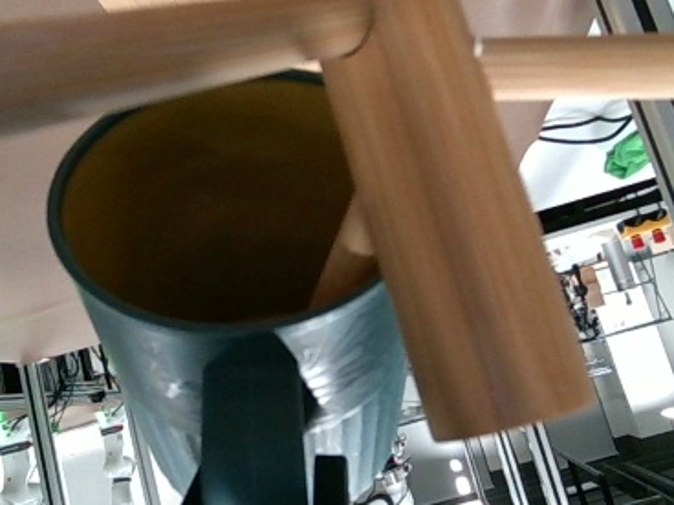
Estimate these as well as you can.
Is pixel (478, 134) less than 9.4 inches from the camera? Yep
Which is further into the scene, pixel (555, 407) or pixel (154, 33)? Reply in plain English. Looking at pixel (555, 407) and pixel (154, 33), the one further back is pixel (555, 407).
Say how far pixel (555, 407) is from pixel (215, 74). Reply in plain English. Taking depth into account, pixel (555, 407) and pixel (215, 74) are 2.4 inches apart.
